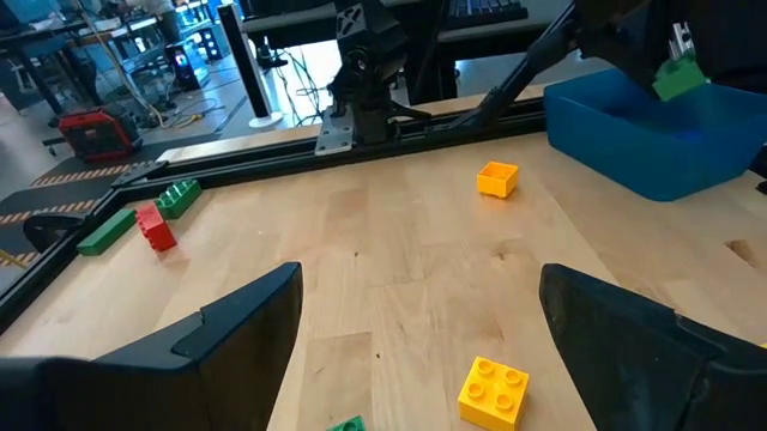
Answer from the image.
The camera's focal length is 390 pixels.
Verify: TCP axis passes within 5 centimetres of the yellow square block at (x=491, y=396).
No

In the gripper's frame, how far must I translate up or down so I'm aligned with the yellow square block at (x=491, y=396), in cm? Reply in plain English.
The gripper's vertical error to the yellow square block at (x=491, y=396), expressed in its own frame, is 11 centimetres down.

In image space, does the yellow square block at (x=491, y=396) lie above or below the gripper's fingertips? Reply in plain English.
In the image, the yellow square block at (x=491, y=396) is below the gripper's fingertips.

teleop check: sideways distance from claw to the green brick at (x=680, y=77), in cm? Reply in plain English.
The sideways correction needed to align the end effector with the green brick at (x=680, y=77) is 24 centimetres to the right.

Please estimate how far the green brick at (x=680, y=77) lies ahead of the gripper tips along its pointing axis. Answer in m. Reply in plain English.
Measured along the approach axis, the fingertips are short of the green brick at (x=680, y=77) by 0.25 metres.

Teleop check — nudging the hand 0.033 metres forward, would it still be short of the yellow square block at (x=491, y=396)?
Yes

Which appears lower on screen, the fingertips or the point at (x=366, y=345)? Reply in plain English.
The point at (x=366, y=345) is lower in the picture.

